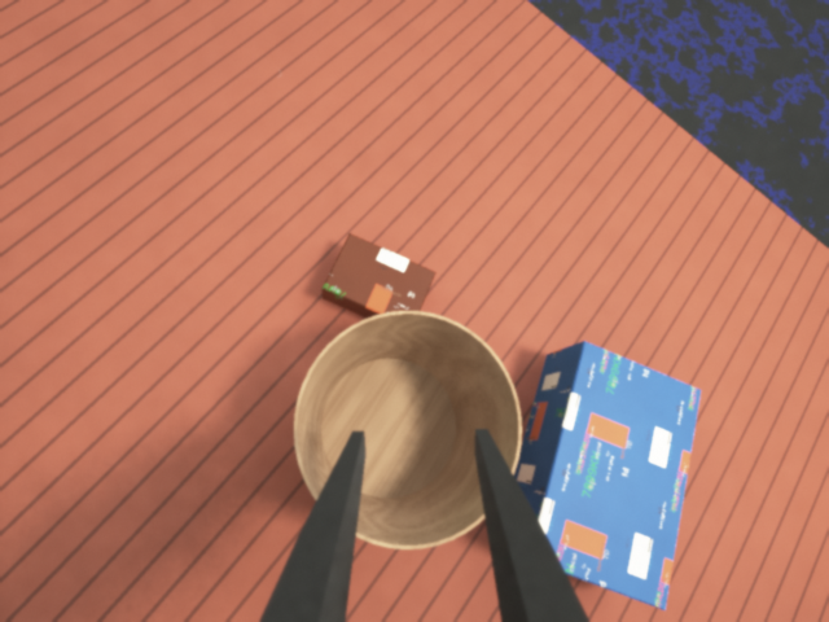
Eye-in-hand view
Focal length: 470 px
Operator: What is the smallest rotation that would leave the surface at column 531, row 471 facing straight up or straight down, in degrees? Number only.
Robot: 90
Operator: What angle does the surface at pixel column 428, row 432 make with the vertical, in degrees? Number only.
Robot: 90
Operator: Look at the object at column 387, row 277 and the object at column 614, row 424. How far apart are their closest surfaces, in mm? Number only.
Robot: 94
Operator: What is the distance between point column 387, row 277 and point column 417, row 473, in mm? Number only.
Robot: 121
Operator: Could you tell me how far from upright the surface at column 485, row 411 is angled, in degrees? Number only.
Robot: 8
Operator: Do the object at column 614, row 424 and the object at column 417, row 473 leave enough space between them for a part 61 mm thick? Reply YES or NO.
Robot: NO
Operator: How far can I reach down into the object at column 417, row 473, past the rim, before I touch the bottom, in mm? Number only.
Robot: 77
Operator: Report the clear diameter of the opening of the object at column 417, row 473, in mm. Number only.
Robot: 104
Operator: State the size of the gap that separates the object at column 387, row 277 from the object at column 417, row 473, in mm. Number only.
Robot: 11
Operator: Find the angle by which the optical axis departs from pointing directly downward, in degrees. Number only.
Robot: 18
